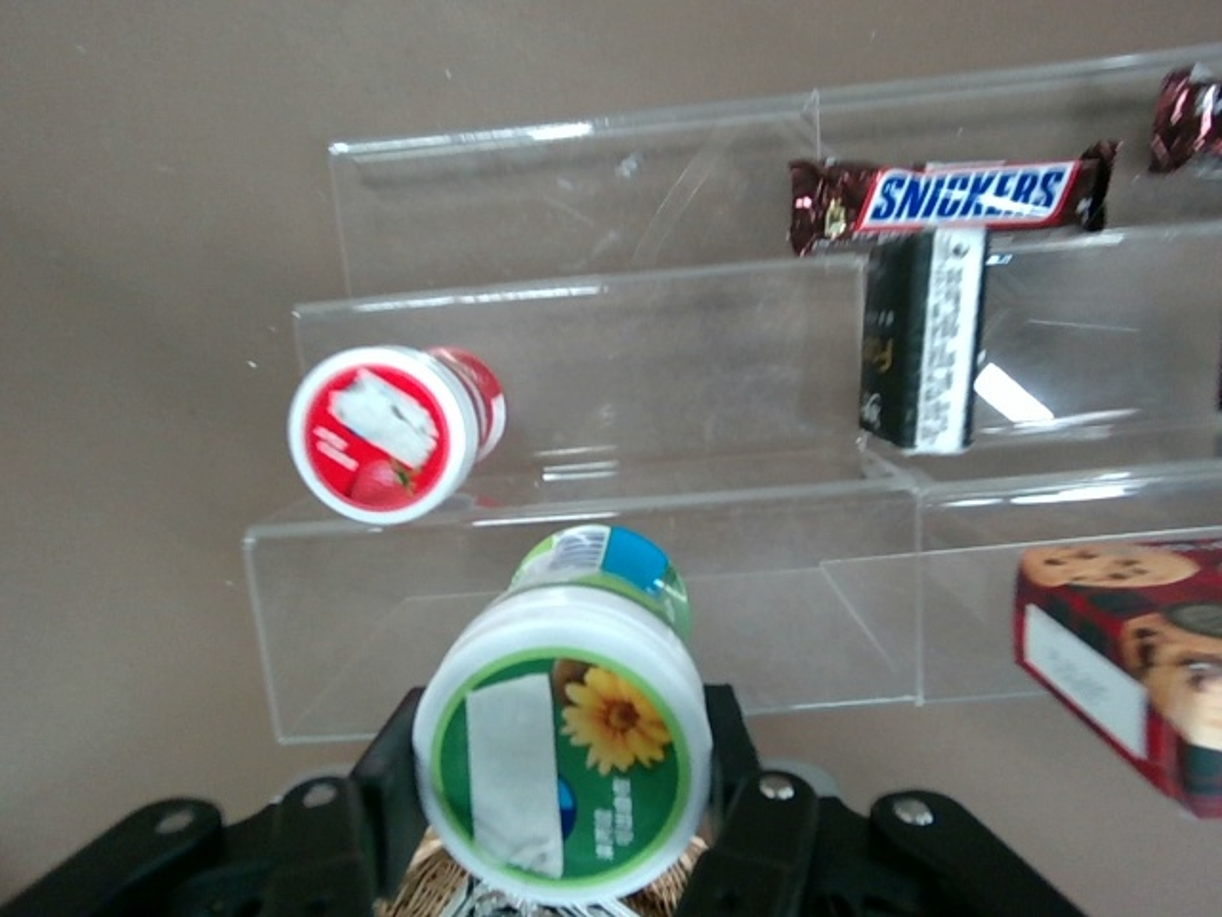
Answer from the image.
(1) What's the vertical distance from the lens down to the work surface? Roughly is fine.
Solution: About 39 cm
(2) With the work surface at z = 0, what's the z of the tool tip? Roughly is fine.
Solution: About 25 cm
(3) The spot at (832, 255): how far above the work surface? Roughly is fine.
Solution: About 3 cm
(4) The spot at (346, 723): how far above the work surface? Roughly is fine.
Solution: About 15 cm
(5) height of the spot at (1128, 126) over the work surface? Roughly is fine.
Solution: About 0 cm
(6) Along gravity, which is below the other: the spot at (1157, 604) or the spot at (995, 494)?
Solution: The spot at (995, 494)
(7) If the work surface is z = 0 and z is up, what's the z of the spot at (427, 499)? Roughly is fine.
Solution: About 17 cm
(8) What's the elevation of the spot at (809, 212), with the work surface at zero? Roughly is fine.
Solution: About 4 cm
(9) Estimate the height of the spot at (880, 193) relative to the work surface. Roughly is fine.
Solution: About 5 cm
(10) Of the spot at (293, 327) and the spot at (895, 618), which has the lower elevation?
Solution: The spot at (293, 327)
